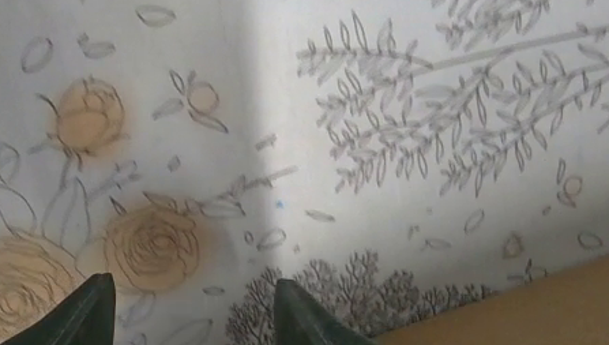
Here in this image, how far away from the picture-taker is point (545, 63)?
0.563ft

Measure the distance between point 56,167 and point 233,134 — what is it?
0.155ft

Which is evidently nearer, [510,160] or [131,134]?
[131,134]

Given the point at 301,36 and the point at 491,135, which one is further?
the point at 491,135

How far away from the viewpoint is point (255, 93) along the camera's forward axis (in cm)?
15.4

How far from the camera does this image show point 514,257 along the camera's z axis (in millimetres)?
186

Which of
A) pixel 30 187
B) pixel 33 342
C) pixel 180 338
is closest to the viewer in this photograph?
pixel 33 342

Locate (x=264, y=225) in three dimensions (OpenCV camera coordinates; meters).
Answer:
(-0.012, 0.015, 0.164)

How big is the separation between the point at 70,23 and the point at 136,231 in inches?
2.21

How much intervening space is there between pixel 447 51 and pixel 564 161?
0.050m

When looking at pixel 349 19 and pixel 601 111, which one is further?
pixel 601 111

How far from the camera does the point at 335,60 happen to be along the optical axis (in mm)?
157

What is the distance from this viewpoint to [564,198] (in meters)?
0.185

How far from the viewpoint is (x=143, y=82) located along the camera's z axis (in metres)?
0.146

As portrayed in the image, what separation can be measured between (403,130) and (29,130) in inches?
3.91

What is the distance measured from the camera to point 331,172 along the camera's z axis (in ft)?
0.540

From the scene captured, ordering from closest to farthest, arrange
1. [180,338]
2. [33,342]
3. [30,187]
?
1. [33,342]
2. [30,187]
3. [180,338]

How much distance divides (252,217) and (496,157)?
0.232 feet

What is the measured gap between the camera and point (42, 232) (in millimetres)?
149

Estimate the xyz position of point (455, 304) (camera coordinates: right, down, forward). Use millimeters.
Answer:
(45, 41, 186)

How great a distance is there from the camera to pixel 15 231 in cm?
14.7

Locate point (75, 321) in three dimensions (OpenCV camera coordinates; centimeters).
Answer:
(-4.2, 2.8, 10.2)

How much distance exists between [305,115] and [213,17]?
3.5cm
